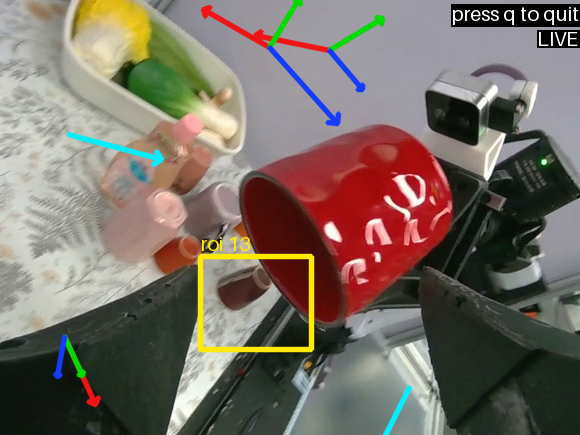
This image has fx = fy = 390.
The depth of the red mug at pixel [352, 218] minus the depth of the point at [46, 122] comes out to -445 mm.
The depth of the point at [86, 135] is 648 mm.
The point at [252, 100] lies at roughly 942 mm from the camera.
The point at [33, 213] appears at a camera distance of 531 mm.
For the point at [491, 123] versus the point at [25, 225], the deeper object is the point at [25, 225].
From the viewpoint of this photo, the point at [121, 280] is 578 mm away.
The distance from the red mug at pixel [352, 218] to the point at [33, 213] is 519 mm.
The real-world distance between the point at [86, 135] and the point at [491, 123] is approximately 612 mm.
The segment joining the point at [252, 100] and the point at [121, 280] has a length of 543 mm.
